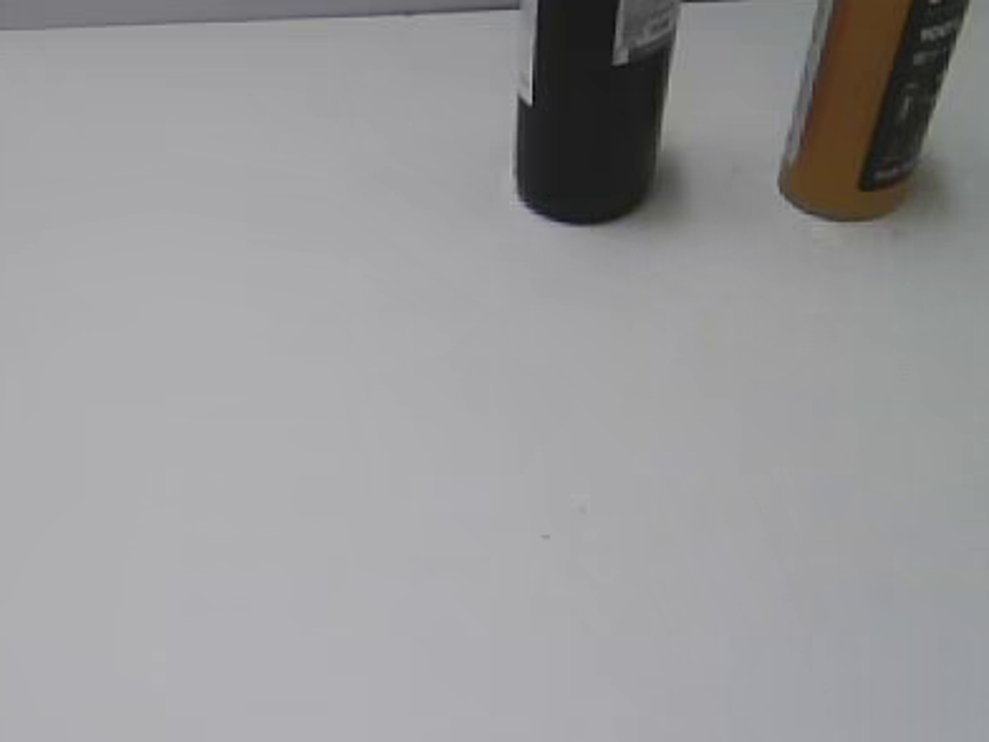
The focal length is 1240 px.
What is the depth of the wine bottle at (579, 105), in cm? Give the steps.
True size: about 5.6 cm
Opposite edges: (519, 103), (663, 108)
Size in pixels = sqrt((663 - 519)^2 + (108 - 103)^2) = 144 px
Depth = focal length * true size / size in pixels = 1240 * 5.6 / 144 = 48.2 cm
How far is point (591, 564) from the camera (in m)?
0.41
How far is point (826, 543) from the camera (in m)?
0.41
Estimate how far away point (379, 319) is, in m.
0.49
